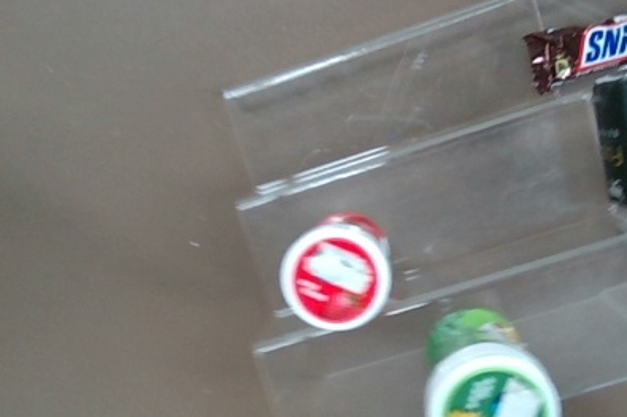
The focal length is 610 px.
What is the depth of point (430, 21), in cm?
45.6
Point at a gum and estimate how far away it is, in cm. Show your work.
Location: (488, 394)
Opposite edges: (424, 393), (557, 393)
Size in pixels = 557 - 424 = 133 px
Physical size ≈ 5.6 cm
Depth = focal length * physical size / size in pixels = 610 * 5.6 / 133 = 25.7 cm
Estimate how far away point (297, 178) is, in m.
0.479
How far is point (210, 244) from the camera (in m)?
0.490
